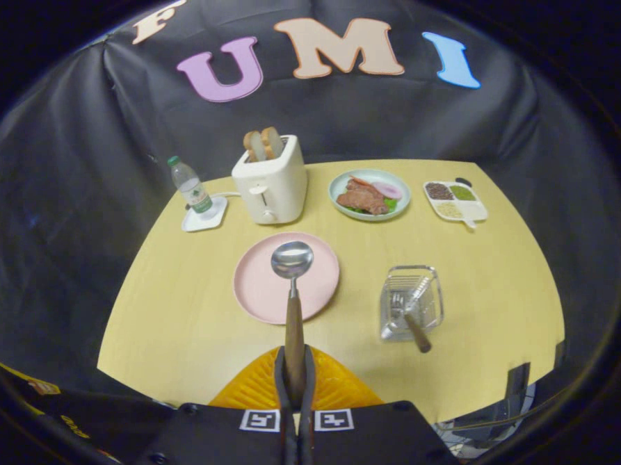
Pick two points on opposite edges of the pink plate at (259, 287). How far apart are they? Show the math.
Real size ≈ 20.7 cm
Edges: (234, 278), (338, 278)
Size in pixels = 338 - 234 = 104 px
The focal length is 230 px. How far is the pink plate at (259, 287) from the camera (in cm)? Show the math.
Distance = focal length × real size / size in pixels = 230 × 20.7 / 104 = 45.8 cm
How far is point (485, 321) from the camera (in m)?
0.300
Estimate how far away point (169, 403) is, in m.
0.305
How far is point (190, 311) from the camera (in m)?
0.440
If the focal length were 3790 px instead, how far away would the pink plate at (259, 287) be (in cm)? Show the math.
Distance = focal length × real size / size in pixels = 3790 × 20.7 / 104 = 754.4 cm
